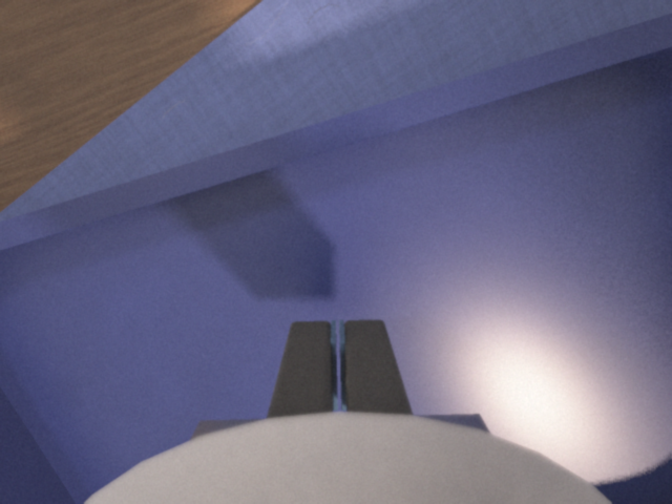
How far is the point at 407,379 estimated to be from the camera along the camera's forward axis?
0.487ft

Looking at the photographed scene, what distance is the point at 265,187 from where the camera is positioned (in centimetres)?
12.6

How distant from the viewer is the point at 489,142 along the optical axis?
0.399 ft

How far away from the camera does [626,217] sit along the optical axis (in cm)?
12.9

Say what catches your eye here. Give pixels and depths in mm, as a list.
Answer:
- tray (394, 229): 130 mm

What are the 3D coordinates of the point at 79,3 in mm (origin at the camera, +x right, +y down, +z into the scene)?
(-84, -81, 115)

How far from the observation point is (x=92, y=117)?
0.125 meters

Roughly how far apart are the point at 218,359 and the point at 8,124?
0.115 meters

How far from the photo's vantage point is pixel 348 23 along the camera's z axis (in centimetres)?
11.5

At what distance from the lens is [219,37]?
0.380 ft

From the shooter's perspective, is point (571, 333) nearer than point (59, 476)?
Yes

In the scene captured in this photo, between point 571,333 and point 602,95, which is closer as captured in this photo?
point 602,95

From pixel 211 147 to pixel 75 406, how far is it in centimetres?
12.9

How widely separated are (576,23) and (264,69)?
0.104m

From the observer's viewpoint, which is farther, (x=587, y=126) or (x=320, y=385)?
(x=587, y=126)

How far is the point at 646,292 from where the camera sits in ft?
0.449

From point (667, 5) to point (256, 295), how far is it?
170mm

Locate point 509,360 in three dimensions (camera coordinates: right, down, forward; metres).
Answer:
(0.072, 0.045, 0.146)
